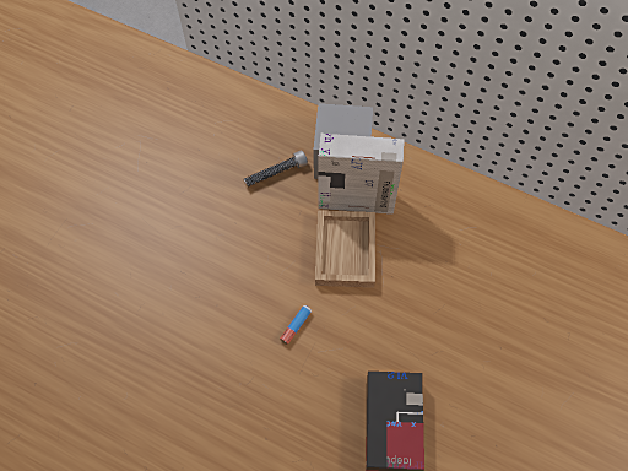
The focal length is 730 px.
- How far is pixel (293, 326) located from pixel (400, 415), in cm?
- 14 centimeters
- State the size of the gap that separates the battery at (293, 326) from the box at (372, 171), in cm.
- 12 centimeters
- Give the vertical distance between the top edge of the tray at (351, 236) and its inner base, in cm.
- 1 centimeter
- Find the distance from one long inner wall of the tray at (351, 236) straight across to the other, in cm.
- 5 centimeters
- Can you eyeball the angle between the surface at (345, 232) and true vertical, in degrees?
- 90°
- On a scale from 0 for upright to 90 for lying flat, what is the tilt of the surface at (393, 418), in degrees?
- 90°
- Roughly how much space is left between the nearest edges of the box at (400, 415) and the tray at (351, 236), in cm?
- 10 centimeters
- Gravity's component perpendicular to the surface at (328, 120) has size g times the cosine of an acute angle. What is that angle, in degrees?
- 0°
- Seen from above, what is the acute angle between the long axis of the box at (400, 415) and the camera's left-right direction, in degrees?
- 88°
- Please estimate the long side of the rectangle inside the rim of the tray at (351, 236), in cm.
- 7 centimeters
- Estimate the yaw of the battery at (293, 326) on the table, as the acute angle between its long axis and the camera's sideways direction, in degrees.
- 56°
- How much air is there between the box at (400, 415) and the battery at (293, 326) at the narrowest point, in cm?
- 8 centimeters
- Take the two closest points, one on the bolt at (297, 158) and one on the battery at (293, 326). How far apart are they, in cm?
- 16 centimeters
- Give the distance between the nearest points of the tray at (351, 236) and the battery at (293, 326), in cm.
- 3 centimeters
